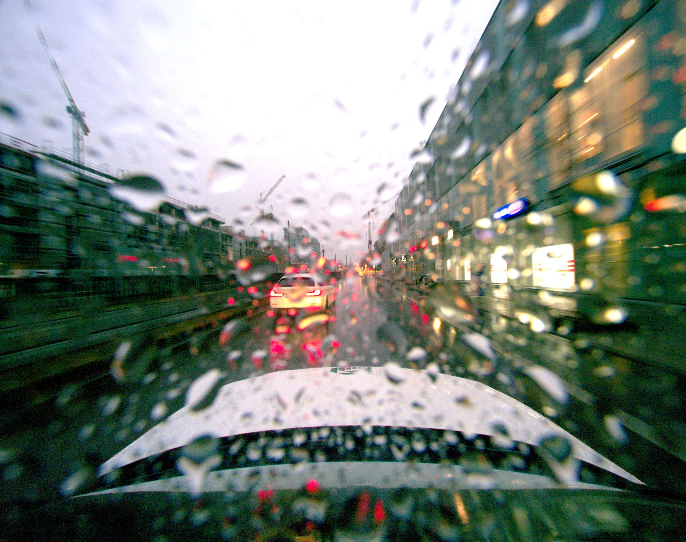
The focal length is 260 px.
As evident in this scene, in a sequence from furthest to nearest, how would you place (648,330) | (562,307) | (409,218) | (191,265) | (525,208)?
(409,218) → (191,265) → (525,208) → (562,307) → (648,330)

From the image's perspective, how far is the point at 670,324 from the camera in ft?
19.8

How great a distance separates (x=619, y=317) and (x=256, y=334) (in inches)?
353

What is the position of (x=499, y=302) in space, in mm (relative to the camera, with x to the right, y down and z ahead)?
(6600, 1429, 11200)

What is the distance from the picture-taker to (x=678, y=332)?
18.1 feet

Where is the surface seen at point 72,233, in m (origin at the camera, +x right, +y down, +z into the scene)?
(-47.08, -6.15, 43.83)

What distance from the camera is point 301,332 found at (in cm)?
720

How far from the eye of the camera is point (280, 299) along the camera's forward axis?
7383 millimetres

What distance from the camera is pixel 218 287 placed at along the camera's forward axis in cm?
759

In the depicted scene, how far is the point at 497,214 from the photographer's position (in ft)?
53.5

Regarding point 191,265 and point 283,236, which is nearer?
point 283,236

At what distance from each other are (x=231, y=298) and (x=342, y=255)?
5603 cm

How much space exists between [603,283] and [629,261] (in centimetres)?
427

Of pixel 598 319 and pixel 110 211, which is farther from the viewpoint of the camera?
pixel 110 211

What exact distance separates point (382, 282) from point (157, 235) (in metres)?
58.8

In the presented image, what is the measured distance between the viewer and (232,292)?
8.45m

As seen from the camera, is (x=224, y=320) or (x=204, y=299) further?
(x=224, y=320)

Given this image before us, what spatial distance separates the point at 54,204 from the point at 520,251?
61815mm

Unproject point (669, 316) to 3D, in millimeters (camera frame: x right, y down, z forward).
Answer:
(8523, 1231, 6792)

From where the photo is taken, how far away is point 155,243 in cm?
5975

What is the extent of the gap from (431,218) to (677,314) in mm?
11520

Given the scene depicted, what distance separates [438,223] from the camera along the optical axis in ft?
54.8

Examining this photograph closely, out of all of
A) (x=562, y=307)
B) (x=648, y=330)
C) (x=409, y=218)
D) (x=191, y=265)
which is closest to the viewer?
(x=648, y=330)
